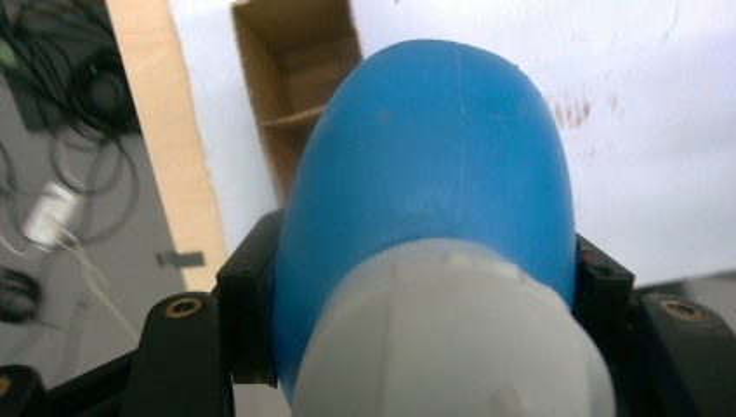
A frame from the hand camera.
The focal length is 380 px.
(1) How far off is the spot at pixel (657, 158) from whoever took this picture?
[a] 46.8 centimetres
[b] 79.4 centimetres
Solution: a
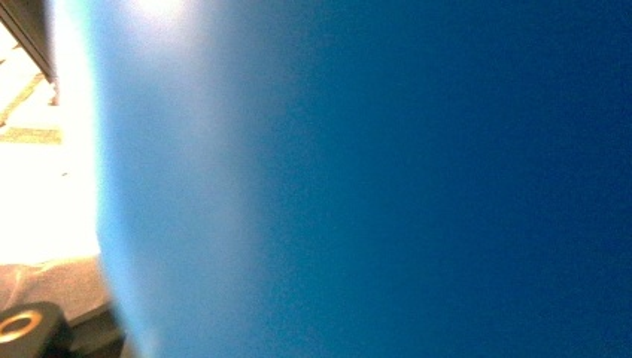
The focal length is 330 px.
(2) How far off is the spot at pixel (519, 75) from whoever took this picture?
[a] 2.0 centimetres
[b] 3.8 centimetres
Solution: b
